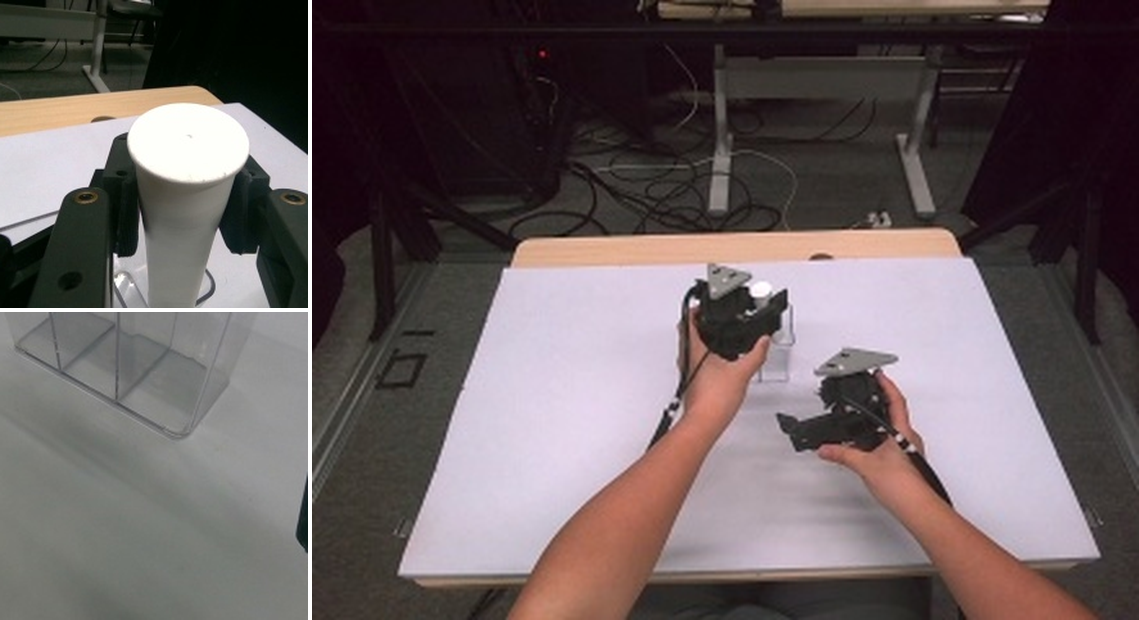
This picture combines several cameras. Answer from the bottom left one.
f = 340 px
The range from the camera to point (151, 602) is 138 millimeters.
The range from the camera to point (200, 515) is 160 millimeters.
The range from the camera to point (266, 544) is 157 millimeters.
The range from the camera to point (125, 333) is 142 millimeters.
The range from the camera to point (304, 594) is 148 millimeters.
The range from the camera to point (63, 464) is 165 millimeters.
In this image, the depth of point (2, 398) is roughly 182 millimeters.
